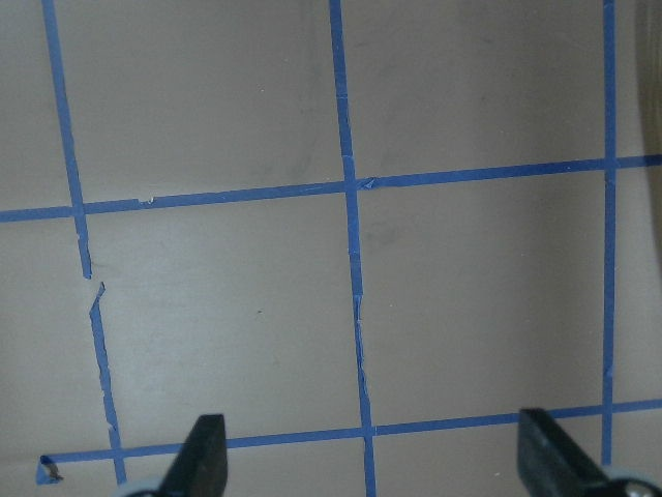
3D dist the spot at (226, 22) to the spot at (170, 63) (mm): 59
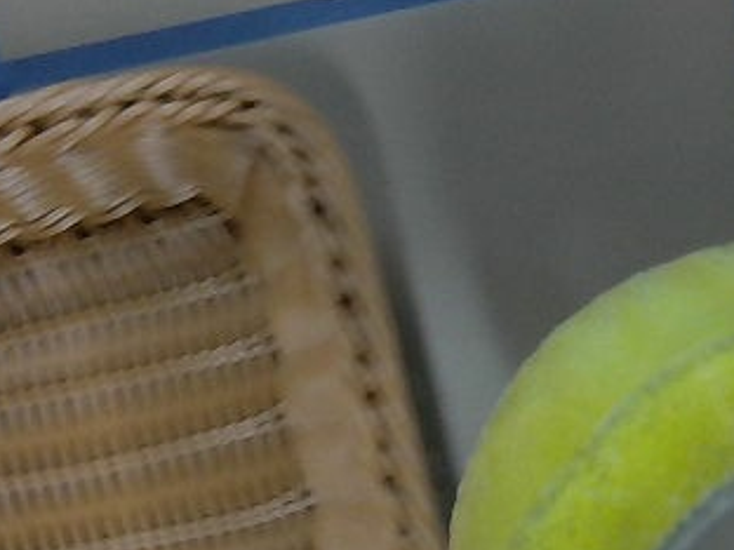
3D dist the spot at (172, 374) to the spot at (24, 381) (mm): 45
